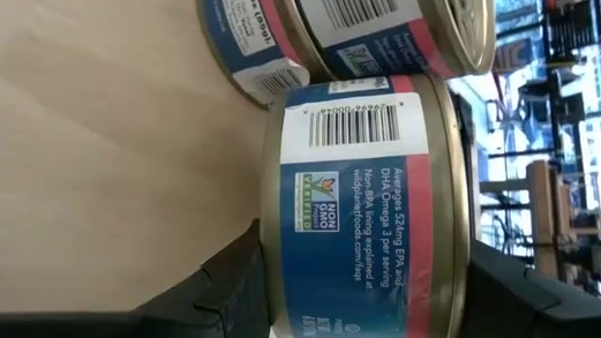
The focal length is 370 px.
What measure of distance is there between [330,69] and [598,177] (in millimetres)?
3803

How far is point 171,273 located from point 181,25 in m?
0.083

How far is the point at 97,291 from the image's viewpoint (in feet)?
0.329

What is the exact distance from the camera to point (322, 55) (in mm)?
122

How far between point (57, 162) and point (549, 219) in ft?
5.392

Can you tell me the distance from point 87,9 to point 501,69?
3825mm

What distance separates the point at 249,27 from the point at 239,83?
2.5 cm

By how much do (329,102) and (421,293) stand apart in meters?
0.048

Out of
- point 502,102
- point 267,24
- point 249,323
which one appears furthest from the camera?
point 502,102

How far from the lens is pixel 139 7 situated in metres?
0.118

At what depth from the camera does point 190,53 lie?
132 millimetres

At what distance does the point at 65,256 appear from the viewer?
96mm

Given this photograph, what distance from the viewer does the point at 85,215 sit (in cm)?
10.0

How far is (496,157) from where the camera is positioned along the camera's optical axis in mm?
3247

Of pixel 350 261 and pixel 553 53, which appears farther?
pixel 553 53

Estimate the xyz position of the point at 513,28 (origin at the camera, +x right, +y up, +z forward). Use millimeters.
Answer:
(1947, 1284, 3326)

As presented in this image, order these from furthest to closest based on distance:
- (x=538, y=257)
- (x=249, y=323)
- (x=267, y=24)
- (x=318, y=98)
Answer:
(x=538, y=257) → (x=267, y=24) → (x=318, y=98) → (x=249, y=323)

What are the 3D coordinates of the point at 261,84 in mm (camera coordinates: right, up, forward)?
(-14, 31, 140)

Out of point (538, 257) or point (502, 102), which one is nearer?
point (538, 257)

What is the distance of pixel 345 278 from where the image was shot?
7.9 cm

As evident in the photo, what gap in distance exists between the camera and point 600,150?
3.004m

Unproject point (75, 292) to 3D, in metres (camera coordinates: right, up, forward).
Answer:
(-0.057, -0.032, 0.096)

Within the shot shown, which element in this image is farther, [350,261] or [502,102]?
[502,102]
